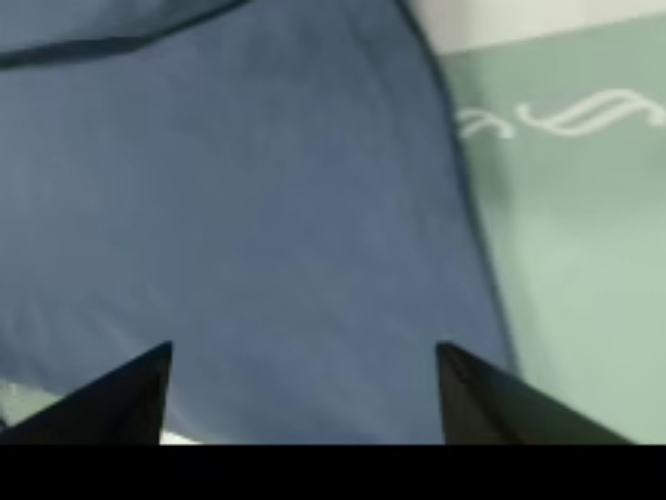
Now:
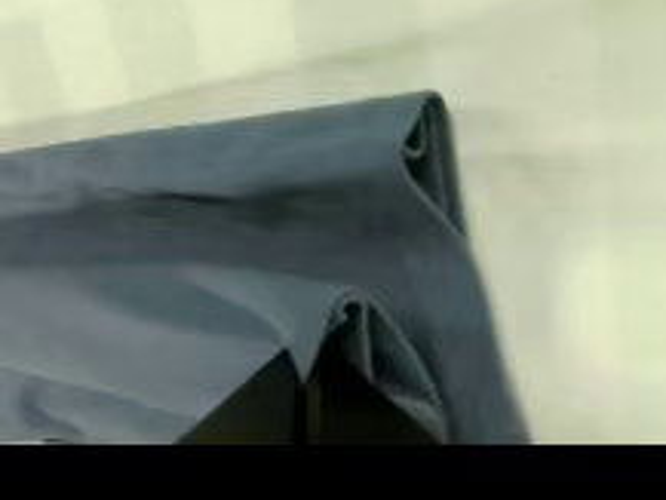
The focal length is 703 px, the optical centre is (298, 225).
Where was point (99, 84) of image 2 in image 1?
out of view
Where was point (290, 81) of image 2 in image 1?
out of view
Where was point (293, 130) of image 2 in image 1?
out of view
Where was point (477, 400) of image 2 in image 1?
out of view
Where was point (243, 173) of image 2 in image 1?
out of view
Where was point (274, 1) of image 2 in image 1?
out of view
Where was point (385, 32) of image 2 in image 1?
out of view
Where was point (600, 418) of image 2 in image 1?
out of view
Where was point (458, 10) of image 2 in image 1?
out of view
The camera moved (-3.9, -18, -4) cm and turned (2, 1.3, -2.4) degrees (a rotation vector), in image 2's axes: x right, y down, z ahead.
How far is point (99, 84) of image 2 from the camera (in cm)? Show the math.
Match in image 1: out of view, so can't triangulate
Estimated depth ≈ 25.9 cm
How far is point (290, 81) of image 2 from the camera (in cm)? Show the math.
Match in image 1: out of view, so can't triangulate
Estimated depth ≈ 20.6 cm
